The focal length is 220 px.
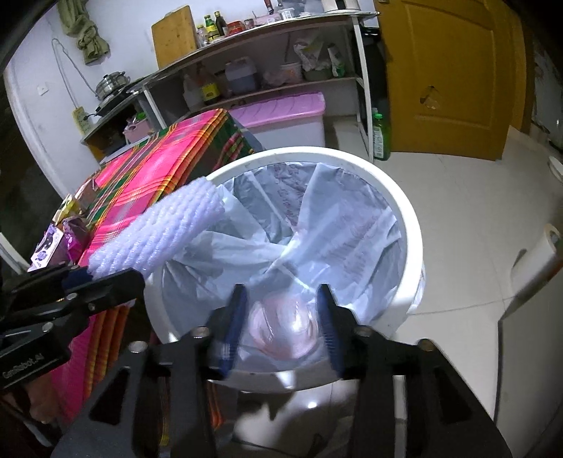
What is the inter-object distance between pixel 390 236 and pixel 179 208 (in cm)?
17.1

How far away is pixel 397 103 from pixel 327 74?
0.383 m

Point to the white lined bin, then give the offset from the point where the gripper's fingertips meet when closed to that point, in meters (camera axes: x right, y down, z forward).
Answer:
[407,225], offset (0.096, -0.045, 0.015)

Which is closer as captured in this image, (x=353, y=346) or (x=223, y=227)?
(x=353, y=346)

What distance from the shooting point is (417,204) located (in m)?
0.747

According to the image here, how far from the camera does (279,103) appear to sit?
926mm

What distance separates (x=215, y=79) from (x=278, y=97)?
0.400m

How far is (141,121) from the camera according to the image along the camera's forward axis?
2.868 ft

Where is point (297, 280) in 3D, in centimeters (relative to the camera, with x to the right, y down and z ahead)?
(2.6, 6.5, 31.7)

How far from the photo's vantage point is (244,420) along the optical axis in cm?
43.4

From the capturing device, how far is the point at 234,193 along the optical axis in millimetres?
264

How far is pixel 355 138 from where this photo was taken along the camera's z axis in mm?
1149

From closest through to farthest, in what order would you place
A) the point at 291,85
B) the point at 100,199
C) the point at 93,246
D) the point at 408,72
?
the point at 93,246 → the point at 100,199 → the point at 408,72 → the point at 291,85

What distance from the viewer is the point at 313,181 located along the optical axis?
0.824 ft

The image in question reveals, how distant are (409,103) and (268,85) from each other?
0.738 m

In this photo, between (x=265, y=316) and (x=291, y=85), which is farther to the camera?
(x=291, y=85)

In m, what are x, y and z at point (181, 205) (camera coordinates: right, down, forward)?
(-0.068, -0.022, 0.138)

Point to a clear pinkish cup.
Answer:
(282, 331)

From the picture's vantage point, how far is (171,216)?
0.432ft
